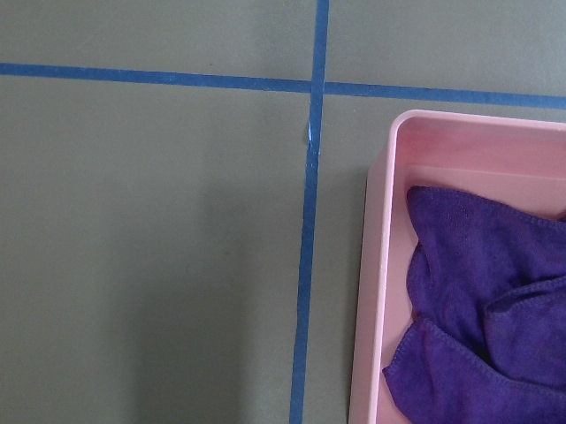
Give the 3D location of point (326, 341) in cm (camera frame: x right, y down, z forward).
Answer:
(3.4, 10.3, 32.2)

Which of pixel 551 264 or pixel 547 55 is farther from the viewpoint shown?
pixel 547 55

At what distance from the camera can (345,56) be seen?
1.103 ft

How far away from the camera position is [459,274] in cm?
31.6

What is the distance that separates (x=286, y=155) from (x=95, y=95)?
0.536 ft

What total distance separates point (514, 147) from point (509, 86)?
0.097 m

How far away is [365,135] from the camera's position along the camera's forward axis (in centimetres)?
33.2

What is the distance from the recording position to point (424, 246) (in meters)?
0.318

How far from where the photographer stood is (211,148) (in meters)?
0.331

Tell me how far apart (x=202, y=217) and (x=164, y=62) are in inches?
5.21

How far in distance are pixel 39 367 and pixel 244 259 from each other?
0.595 feet

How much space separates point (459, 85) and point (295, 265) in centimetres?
19.9

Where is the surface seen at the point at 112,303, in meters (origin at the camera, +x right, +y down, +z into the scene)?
(-0.135, 0.073, 0.323)

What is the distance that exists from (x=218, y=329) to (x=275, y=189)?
4.70 inches

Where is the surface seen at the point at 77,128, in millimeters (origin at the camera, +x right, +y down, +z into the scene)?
(-168, -67, 332)

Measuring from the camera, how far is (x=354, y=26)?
0.338 m

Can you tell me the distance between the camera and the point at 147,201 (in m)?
0.328

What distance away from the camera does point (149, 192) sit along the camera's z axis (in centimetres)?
32.9

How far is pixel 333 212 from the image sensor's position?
32.8 centimetres
